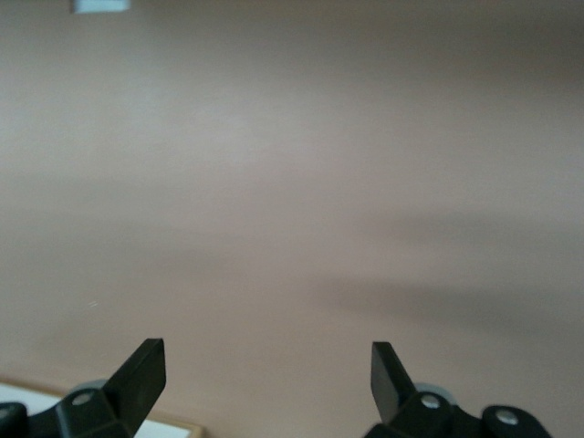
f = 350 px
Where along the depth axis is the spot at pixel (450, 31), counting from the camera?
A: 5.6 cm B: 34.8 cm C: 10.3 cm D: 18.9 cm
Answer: B
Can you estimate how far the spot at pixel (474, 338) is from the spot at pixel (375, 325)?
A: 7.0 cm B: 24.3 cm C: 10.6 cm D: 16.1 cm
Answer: C
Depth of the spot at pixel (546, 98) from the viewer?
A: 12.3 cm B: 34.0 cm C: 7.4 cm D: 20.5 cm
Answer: B
